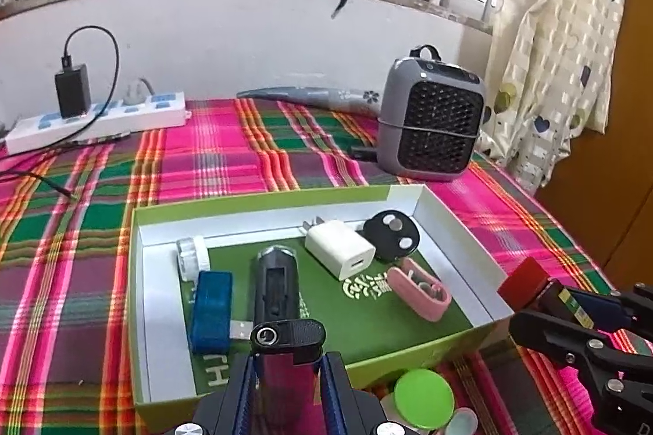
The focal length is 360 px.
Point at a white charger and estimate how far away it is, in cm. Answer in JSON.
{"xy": [331, 241], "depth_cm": 24.2}
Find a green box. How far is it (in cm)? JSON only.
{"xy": [228, 220], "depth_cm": 25.8}
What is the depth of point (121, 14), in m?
0.45
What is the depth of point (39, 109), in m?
0.50
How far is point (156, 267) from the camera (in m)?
0.24
